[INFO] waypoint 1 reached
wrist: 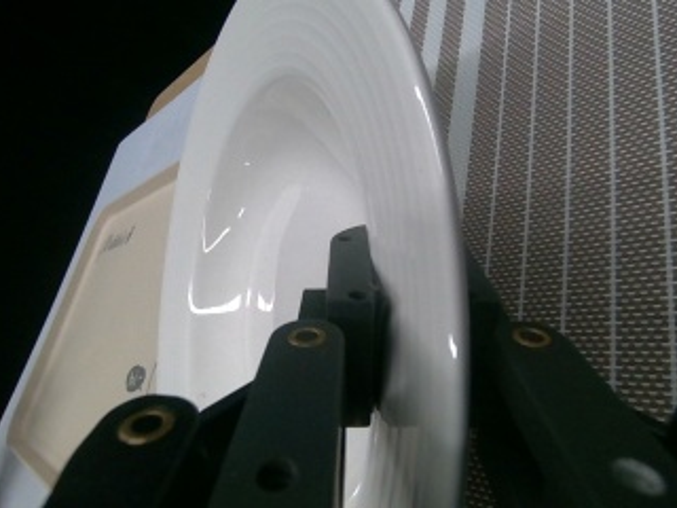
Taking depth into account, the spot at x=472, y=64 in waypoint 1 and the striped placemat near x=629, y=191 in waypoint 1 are 9.4cm apart.
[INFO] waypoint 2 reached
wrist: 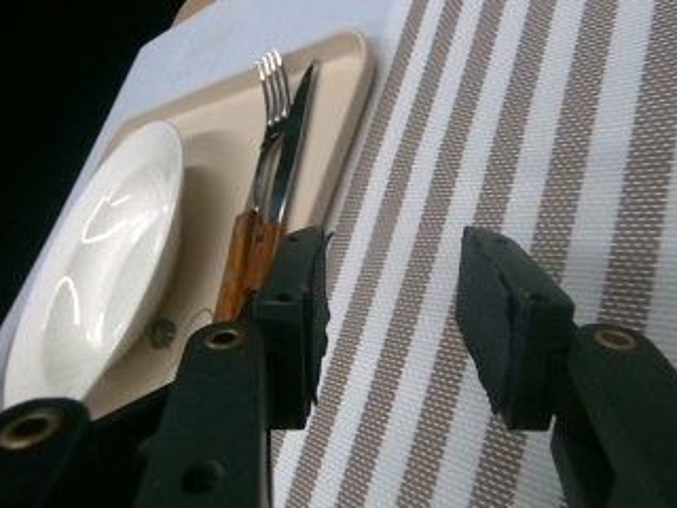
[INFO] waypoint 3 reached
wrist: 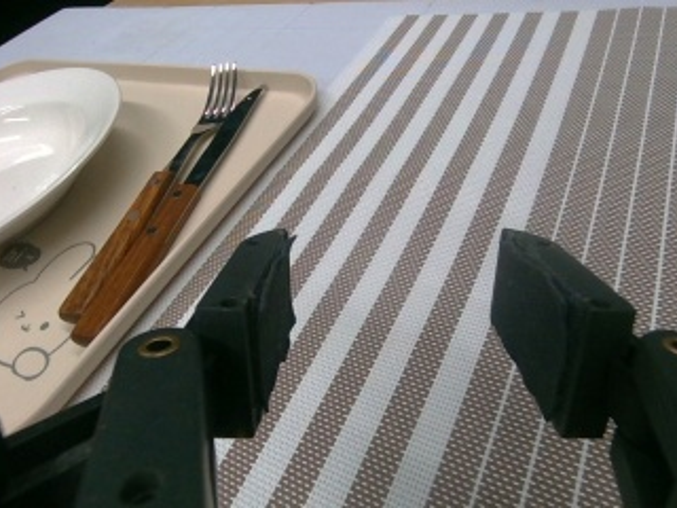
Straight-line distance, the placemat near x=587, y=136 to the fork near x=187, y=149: 22.4cm.
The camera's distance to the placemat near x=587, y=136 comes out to 21.9cm.
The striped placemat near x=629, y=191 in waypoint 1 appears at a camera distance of 12.5cm.
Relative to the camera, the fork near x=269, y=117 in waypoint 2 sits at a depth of 27.8cm.
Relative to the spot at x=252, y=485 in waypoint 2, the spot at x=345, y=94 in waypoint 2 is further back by 18.8cm.
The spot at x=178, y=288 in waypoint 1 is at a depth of 22.7cm.
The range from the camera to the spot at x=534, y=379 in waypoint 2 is 7.2cm.
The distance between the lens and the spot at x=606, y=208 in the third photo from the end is 12.9cm.
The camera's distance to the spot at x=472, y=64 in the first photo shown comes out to 19.1cm.
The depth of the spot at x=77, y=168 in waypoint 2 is 66.9cm.
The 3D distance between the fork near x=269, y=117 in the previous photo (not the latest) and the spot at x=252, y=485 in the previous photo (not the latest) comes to 25.6cm.
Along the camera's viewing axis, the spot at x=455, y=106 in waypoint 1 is 19.0cm out.
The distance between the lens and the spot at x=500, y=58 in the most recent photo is 28.2cm.
